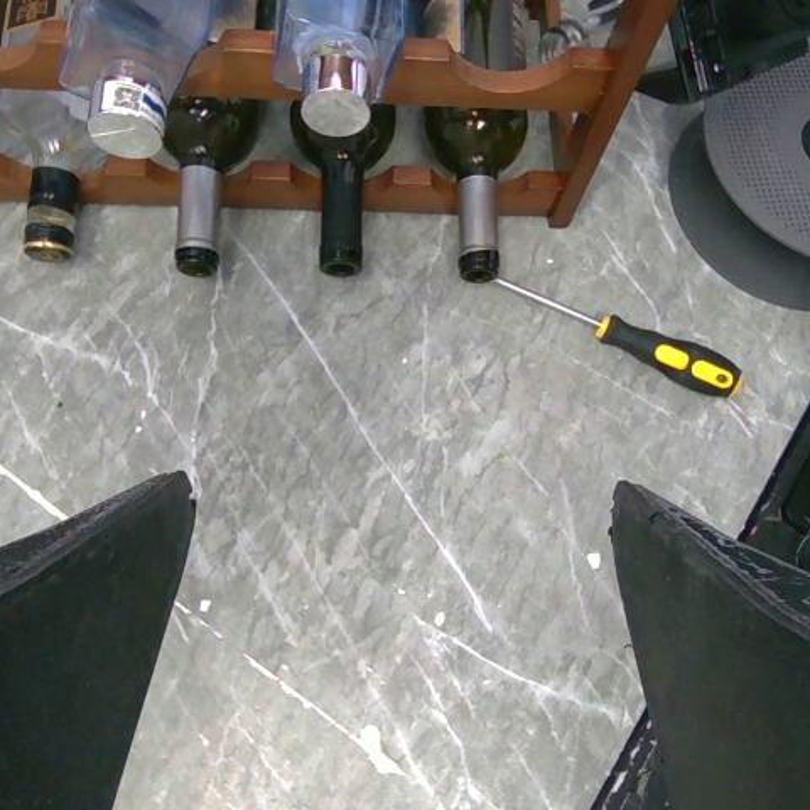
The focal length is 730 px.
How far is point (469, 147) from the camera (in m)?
0.498
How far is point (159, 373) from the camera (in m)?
0.483
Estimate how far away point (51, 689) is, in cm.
9.5
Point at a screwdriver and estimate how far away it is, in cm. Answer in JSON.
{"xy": [692, 363], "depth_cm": 49.1}
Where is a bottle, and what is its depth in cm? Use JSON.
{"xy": [345, 156], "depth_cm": 49.1}
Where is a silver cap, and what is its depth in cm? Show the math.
Location: (334, 75)
Edge pixels: (304, 95), (368, 95)
Span in pixels = 368 - 304 = 64 px
True span: about 3.1 cm
Depth = focal length * true span / span in pixels = 730 * 3.1 / 64 = 35.4 cm
